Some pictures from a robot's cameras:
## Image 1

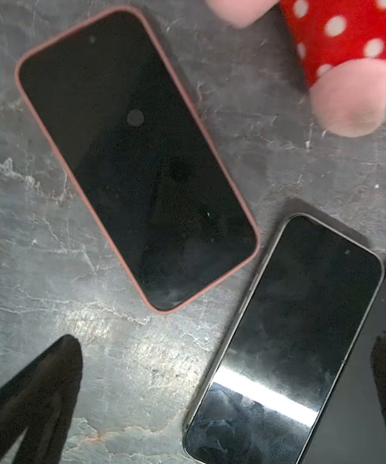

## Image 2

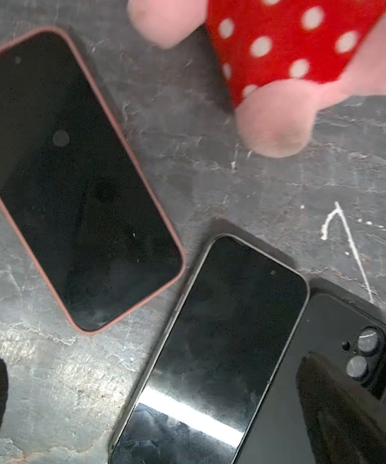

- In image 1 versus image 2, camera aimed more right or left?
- Left
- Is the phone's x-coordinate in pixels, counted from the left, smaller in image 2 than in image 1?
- Yes
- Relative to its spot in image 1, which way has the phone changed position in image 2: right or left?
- Left
